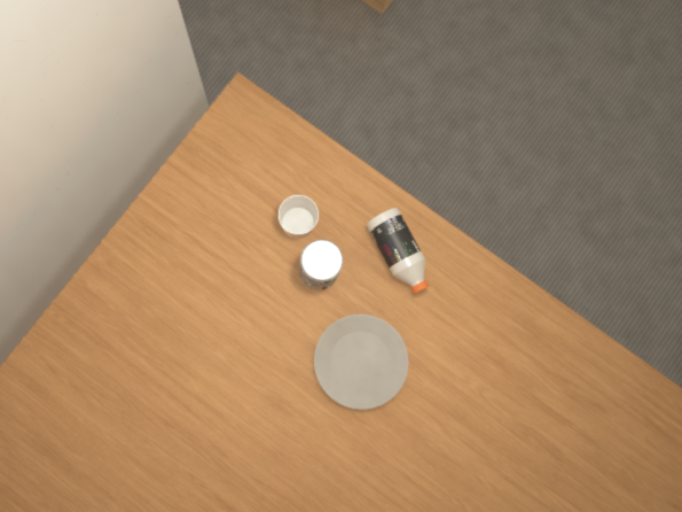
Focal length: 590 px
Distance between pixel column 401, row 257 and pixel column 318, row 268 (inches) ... 6.4 inches
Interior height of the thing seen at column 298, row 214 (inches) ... 2.3 inches
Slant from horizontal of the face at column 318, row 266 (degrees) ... 0°
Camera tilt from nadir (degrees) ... 13°
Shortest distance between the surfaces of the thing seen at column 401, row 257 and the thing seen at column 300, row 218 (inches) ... 3.7 inches
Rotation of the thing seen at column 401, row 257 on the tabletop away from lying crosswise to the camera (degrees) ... 62°
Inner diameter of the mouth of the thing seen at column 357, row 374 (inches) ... 6.7 inches
